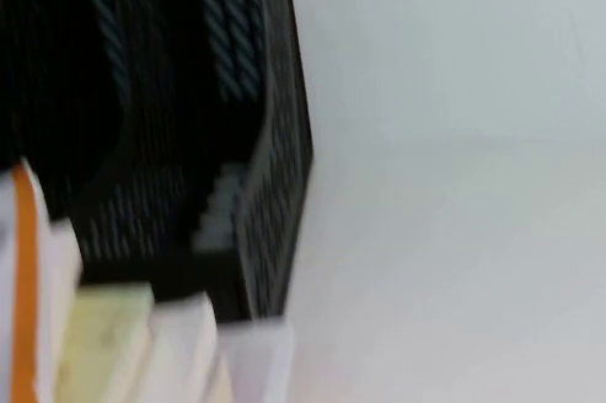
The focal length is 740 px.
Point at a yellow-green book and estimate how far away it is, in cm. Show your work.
Location: (107, 336)
Edges: (64, 346), (144, 363)
Size in pixels = sqrt((144 - 64)^2 + (363 - 346)^2) = 82 px
Actual size: about 3.1 cm
Distance from the camera = focal length * actual size / size in pixels = 740 * 3.1 / 82 = 28.0 cm
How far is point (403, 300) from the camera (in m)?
0.462
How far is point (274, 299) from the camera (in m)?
0.434
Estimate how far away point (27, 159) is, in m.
0.506
